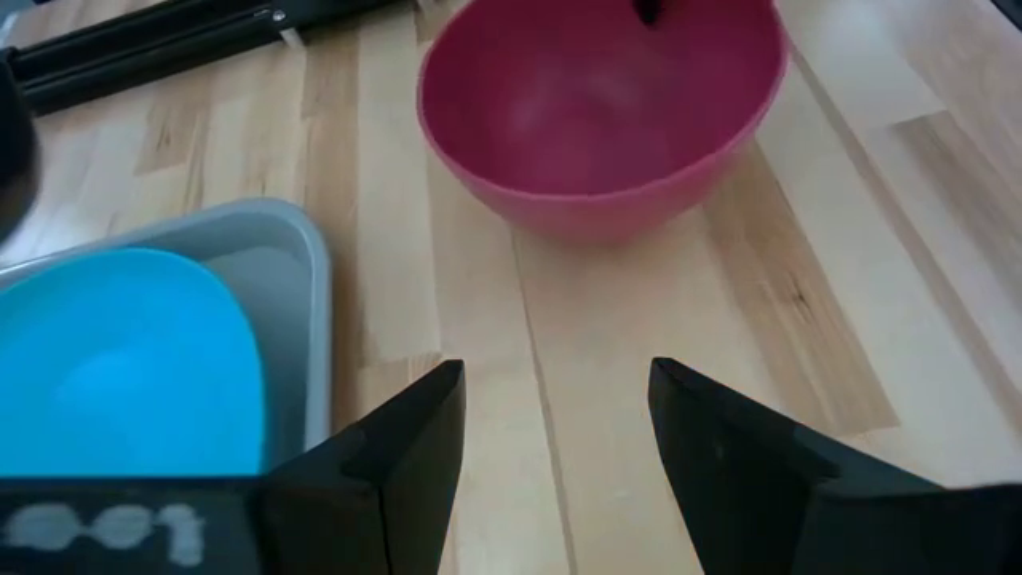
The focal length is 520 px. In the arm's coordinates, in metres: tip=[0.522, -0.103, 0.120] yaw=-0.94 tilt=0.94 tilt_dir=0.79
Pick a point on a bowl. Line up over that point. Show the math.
Bowl: at (599, 112)
Where the gripper would land: (604, 494)
Offset right in the image: about 0.018 m
Offset up in the image: about 0.192 m
Image right, in the arm's axes = (cos(yaw), sin(yaw)) = (cos(-0.94), sin(-0.94)) = (0.590, -0.808)
Image up, in the arm's axes = (-sin(yaw), cos(yaw)) = (0.808, 0.590)
Move = offset right * image right + offset up * image up = 0.018 * (0.590, -0.808) + 0.192 * (0.808, 0.590) = (0.166, 0.099) m
New position = tip + move = (0.522, -0.103) + (0.166, 0.099) = (0.688, -0.004) m
Distance to move = sqrt(0.166^2 + 0.099^2) = 0.193 m
Lined up already (within 0.02 m)? 0.193 >= 0.02, so no
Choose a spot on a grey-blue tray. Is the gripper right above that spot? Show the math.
Grey-blue tray: at (305, 272)
Where the gripper would land: (604, 494)
Offset right in the image: about -0.151 m
Offset up in the image: about 0.122 m
Image right, in the arm's axes = (cos(yaw), sin(yaw)) = (cos(-0.94), sin(-0.94)) = (0.590, -0.808)
Image up, in the arm's axes = (-sin(yaw), cos(yaw)) = (0.808, 0.590)
Move = offset right * image right + offset up * image up = -0.151 * (0.590, -0.808) + 0.122 * (0.808, 0.590) = (0.009, 0.194) m
New position = tip + move = (0.522, -0.103) + (0.009, 0.194) = (0.531, 0.091) m
Distance to move = sqrt(0.009^2 + 0.194^2) = 0.194 m
Lined up (within 0.02 m)? 0.194 >= 0.02, so no
